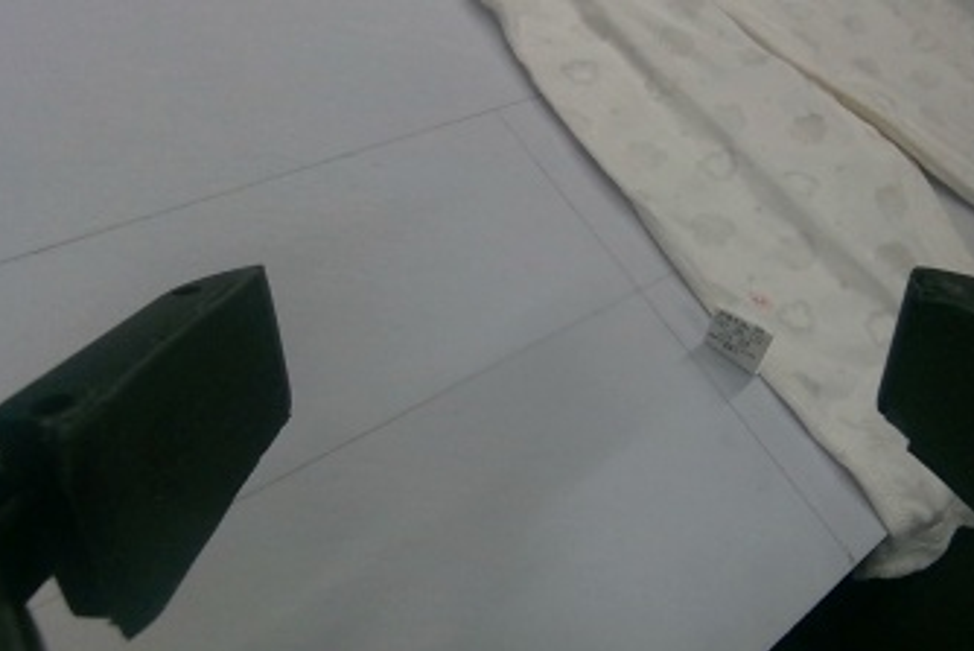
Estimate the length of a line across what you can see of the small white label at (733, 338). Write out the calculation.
Real size ≈ 1.8 cm
Edges: (709, 326), (761, 352)
Size in pixels = √((761 − 709)² + (352 − 326)²) = 58 px
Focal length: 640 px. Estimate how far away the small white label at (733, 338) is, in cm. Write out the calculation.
Depth = focal length × real size ÷ size in pixels = 640 × 1.8 ÷ 58 = 19.9 cm
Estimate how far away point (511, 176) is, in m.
0.23
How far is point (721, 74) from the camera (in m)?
0.28
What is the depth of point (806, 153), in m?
0.27
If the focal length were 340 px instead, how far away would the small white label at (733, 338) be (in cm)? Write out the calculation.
Depth = focal length × real size ÷ size in pixels = 340 × 1.8 ÷ 58 = 10.6 cm
